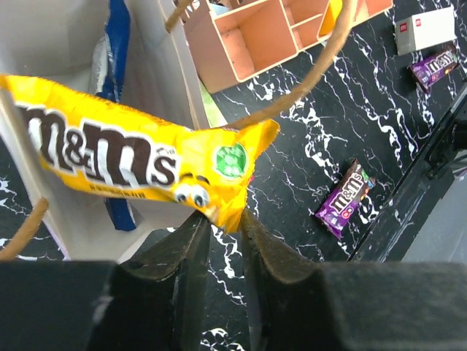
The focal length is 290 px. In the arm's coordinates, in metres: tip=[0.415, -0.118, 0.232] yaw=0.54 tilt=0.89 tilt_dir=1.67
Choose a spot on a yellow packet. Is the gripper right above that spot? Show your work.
Yellow packet: at (107, 149)
Spot straight below the gripper: (144, 178)
Error right in the image ≈ -0.057 m
Error up in the image ≈ 0.033 m
Image right, in the arm's axes = (cos(yaw), sin(yaw)) = (cos(0.54), sin(0.54)) = (0.858, 0.514)
Image up, in the arm's axes = (-sin(yaw), cos(yaw)) = (-0.514, 0.858)
Move = error right · image right + error up · image up = -0.057 · (0.858, 0.514) + 0.033 · (-0.514, 0.858) = (-0.066, -0.001) m
Target = tip + move = (0.415, -0.118) + (-0.066, -0.001) = (0.349, -0.119) m
Distance to move = √((-0.066)² + (-0.001)²) = 0.066 m
Lined up (within 0.02 m)? 0.066 ≥ 0.02, so no
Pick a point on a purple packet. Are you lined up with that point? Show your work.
Purple packet: at (334, 213)
Spot straight below the gripper: (144, 178)
Error right in the image ≈ 0.293 m
Error up in the image ≈ -0.066 m
Image right, in the arm's axes = (cos(yaw), sin(yaw)) = (cos(0.54), sin(0.54)) = (0.858, 0.514)
Image up, in the arm's axes = (-sin(yaw), cos(yaw)) = (-0.514, 0.858)
Move = error right · image right + error up · image up = 0.293 · (0.858, 0.514) + (-0.066) · (-0.514, 0.858) = (0.285, 0.094) m
Target = tip + move = (0.415, -0.118) + (0.285, 0.094) = (0.700, -0.024) m
Distance to move = √(0.285² + 0.094²) = 0.300 m
Lined up (within 0.02 m)? 0.300 ≥ 0.02, so no
